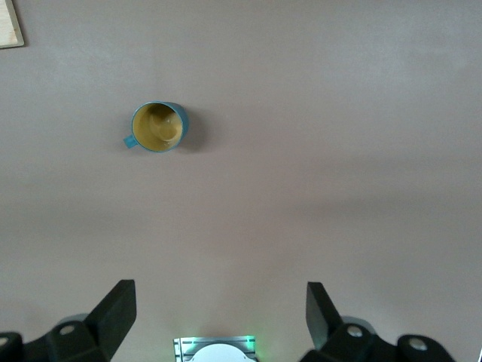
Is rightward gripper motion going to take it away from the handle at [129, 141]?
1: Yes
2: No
1: Yes

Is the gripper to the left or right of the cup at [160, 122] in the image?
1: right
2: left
1: right

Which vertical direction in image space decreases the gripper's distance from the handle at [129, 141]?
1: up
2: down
1: up

